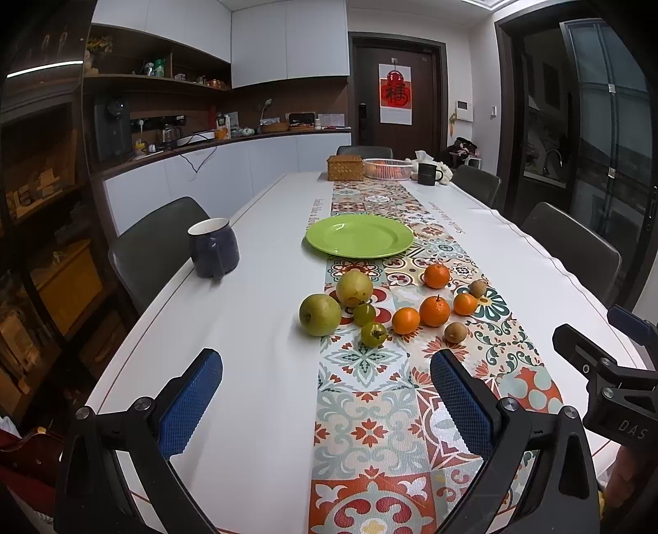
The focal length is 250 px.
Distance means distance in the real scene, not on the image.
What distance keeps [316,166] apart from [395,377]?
205.3 centimetres

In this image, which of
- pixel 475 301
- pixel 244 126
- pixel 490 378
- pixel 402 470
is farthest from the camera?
pixel 244 126

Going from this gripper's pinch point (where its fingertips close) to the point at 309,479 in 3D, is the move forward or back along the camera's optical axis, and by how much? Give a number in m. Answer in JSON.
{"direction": "forward", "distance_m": 0.027}

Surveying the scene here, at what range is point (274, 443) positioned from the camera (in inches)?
7.32

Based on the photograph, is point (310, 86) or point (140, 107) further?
point (310, 86)

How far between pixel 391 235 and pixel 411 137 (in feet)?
7.448

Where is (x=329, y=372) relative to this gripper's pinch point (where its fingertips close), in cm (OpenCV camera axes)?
(0.4, 6.3, 12.3)

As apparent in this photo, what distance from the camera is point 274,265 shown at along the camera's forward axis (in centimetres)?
44.4

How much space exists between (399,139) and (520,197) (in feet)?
4.289

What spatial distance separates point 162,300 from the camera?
362 millimetres

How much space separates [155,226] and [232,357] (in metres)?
0.400

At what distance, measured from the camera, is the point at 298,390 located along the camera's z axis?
23.5 centimetres

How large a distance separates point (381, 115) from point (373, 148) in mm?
1060

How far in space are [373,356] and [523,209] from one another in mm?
2315

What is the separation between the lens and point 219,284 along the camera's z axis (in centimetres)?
40.0

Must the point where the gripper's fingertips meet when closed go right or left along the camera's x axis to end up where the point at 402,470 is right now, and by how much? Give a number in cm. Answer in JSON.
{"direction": "right", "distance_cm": 6.3}

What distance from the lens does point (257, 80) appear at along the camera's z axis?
156.5cm

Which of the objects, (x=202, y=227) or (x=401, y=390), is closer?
(x=401, y=390)

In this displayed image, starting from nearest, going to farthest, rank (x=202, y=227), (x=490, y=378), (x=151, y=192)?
(x=490, y=378) < (x=202, y=227) < (x=151, y=192)

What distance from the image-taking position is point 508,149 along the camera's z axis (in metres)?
1.435

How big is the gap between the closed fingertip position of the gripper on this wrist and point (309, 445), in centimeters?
12.3

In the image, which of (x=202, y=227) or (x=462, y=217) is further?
(x=462, y=217)

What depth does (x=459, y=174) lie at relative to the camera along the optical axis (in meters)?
1.036

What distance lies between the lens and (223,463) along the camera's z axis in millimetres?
164

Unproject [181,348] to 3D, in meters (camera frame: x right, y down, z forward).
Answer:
(-0.184, 0.089, 0.278)

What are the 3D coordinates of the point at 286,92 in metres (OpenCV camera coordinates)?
(-0.368, -1.722, 1.845)

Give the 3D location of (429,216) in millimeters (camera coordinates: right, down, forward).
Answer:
(290, -177, 650)
